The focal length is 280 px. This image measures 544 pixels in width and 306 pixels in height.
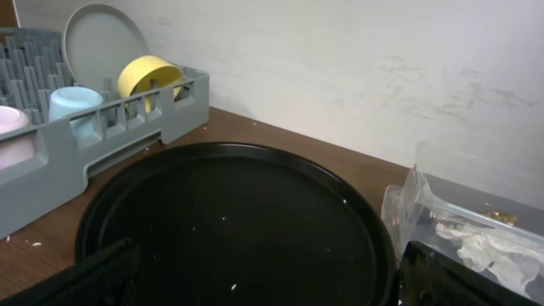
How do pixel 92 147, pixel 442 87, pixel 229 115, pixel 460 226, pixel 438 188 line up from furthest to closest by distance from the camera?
pixel 229 115
pixel 442 87
pixel 438 188
pixel 92 147
pixel 460 226

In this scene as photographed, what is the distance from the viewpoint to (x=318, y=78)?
0.58 metres

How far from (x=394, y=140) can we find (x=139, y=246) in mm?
507

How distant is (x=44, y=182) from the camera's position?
301mm

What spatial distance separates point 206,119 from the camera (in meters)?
0.61

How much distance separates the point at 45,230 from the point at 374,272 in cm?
36.6

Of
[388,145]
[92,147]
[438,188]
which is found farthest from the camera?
[388,145]

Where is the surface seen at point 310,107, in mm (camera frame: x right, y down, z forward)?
(91, -100, 615)

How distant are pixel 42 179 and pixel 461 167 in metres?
0.66

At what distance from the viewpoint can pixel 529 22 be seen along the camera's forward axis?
1.414ft

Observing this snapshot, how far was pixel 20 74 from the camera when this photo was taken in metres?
0.54

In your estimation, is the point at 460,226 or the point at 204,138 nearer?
the point at 460,226

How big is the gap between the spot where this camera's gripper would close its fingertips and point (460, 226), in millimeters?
268

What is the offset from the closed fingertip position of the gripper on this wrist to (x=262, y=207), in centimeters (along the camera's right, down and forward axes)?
(-1.0, 4.2, 28.7)

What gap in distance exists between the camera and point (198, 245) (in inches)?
12.13

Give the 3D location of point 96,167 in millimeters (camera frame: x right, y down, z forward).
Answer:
(-235, 20, 371)

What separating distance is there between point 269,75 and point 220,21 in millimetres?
161

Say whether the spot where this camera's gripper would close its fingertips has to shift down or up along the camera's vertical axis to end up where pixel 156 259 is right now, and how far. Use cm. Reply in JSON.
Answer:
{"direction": "down", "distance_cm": 7.6}

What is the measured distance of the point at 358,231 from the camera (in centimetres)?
37.3

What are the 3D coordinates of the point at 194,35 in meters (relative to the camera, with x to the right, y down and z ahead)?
(-0.176, -0.274, 0.643)

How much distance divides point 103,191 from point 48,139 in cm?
8.0

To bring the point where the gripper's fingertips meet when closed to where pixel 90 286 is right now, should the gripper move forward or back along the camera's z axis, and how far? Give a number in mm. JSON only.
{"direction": "back", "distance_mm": 24}

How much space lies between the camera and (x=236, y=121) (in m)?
0.65

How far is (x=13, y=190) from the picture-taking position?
27.4 centimetres

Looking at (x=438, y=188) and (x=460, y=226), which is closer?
(x=460, y=226)

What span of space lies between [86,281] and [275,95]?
58.9 cm

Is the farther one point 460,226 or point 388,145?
point 388,145
